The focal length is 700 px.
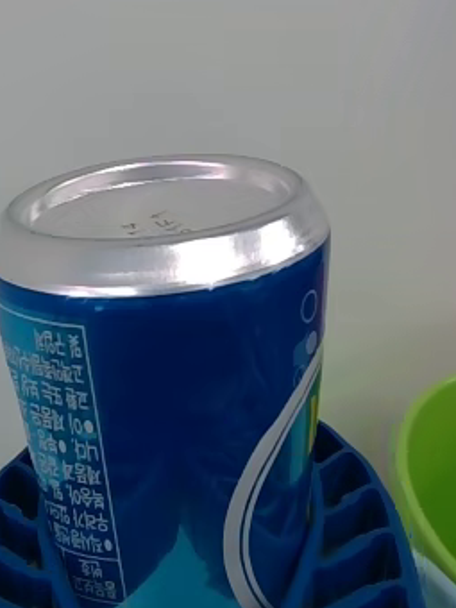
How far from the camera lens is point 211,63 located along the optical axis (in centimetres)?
29.3

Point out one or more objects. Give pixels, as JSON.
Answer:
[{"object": "can", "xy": [168, 439]}]

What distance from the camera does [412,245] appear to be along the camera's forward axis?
0.404 metres

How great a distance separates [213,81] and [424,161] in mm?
140

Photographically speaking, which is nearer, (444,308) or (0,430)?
(0,430)

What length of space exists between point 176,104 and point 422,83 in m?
0.138

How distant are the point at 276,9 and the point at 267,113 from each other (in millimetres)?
46

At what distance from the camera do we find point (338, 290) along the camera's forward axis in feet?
1.290

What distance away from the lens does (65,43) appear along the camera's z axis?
26.2 centimetres

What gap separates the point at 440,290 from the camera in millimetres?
434

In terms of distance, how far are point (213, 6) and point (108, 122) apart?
0.215 ft

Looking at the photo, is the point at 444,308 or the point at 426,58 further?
the point at 444,308

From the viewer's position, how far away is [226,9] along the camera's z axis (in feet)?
0.934

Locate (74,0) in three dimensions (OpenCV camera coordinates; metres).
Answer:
(-0.059, -0.116, 0.255)

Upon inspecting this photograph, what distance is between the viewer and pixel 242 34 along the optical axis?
0.964 feet

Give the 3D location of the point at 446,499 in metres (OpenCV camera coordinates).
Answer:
(0.115, 0.102, 0.389)

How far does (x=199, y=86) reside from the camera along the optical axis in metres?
0.296
